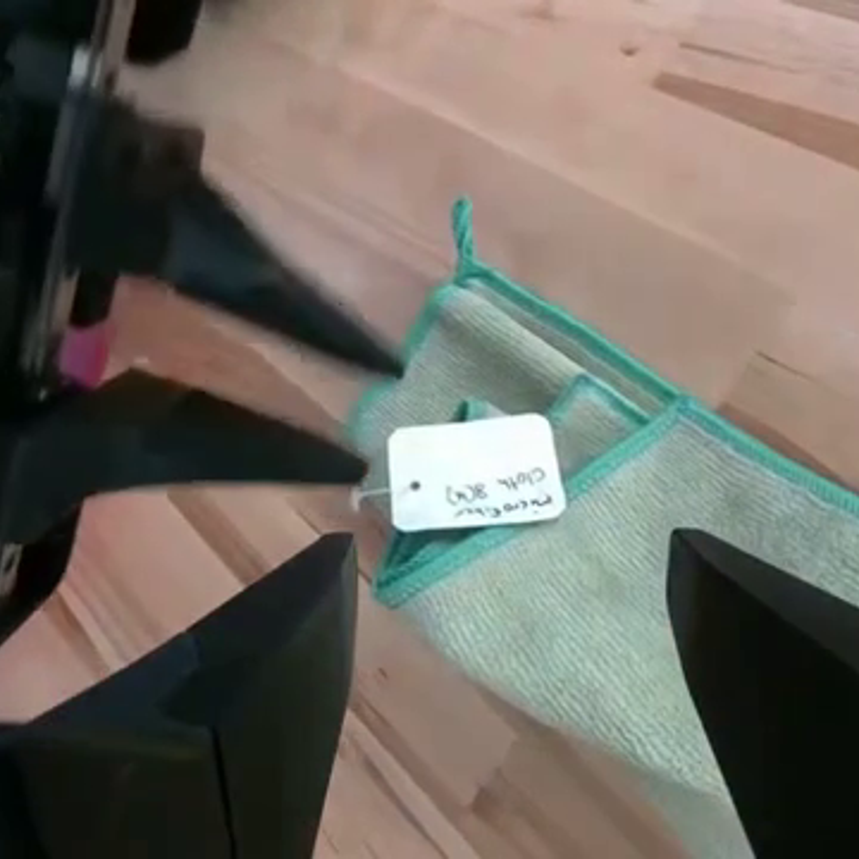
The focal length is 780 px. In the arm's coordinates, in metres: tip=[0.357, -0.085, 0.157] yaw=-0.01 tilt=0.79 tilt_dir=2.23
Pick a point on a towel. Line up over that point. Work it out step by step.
Towel: pixel (533, 597)
Where the gripper would land: (761, 593)
Error right in the picture ≈ -0.077 m
Error up in the picture ≈ -0.001 m
Picture right, in the arm's axes = (cos(yaw), sin(yaw)) = (cos(-0.01), sin(-0.01)) = (1.000, -0.010)
Picture up, in the arm's axes = (-sin(yaw), cos(yaw)) = (0.010, 1.000)
Move = error right * picture right + error up * picture up = -0.077 * (1.000, -0.010) + (-0.001) * (0.010, 1.000) = (-0.077, 0.000) m
Goal = tip + move = (0.357, -0.085) + (-0.077, 0.000) = (0.280, -0.085) m
Distance to move = sqrt((-0.077)^2 + 0.000^2) = 0.077 m
Lined up before the move (within 0.02 m)? 0.077 >= 0.02, so no
